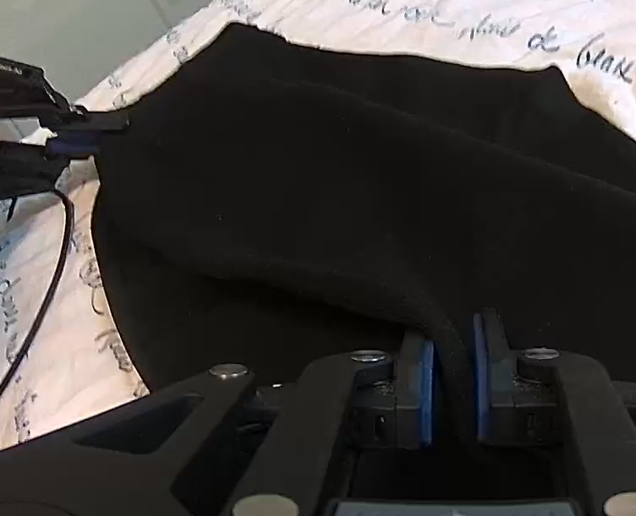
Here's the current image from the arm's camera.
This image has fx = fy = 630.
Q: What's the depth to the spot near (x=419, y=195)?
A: around 0.23 m
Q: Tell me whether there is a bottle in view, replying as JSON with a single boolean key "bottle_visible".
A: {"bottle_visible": false}
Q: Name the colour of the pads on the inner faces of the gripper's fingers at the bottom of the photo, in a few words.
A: Blue
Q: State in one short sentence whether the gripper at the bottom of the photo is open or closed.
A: The gripper is partly open, with a gap between its fingers.
